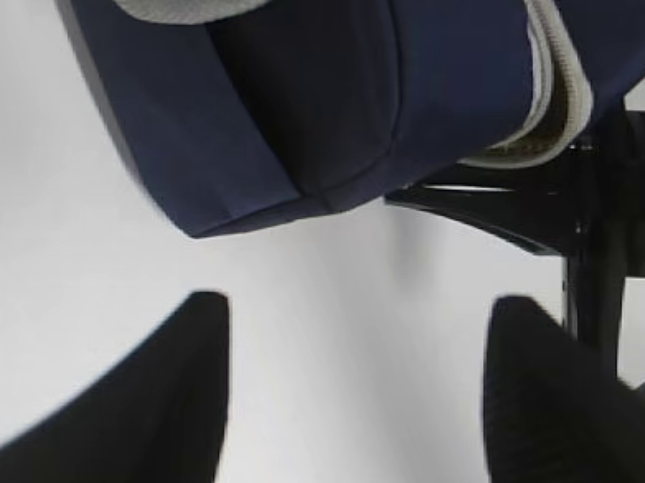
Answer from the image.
**Question:** Depth reading at the bag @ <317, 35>?
**Answer:** 8.5 inches

**Question:** Vertical offset of the bag w.r.t. gripper axis, gripper frame.
**Answer:** 1.0 inches up

**Question:** Measure the sideways offset of the bag from the jaws.
**Answer:** 0.5 inches to the left

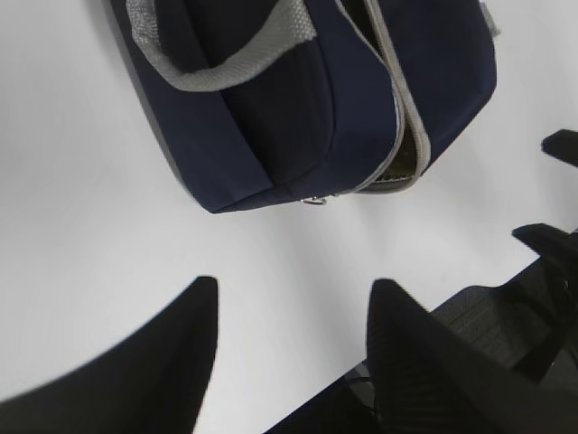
**Question:** Depth reading at the bag @ <272, 118>?
**Answer:** 8.8 inches

**Question:** Vertical offset of the bag @ <272, 118> w.r.t. gripper axis, gripper frame.
**Answer:** 1.2 inches up

**Question:** Measure the sideways offset of the bag @ <272, 118> from the jaws.
**Answer:** 0.5 inches to the left

